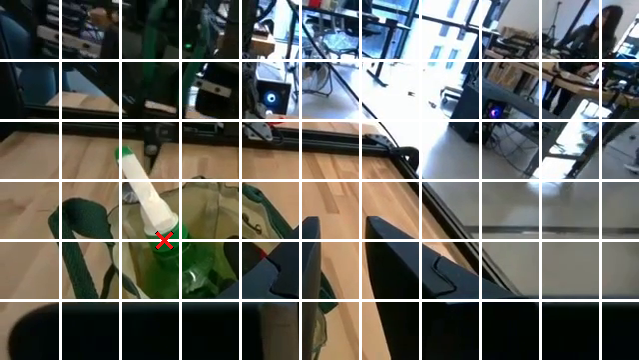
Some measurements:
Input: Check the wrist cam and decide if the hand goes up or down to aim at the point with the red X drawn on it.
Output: down
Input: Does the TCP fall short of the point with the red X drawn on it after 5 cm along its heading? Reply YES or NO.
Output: YES
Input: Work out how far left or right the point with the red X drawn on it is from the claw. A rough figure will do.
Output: left 13 cm
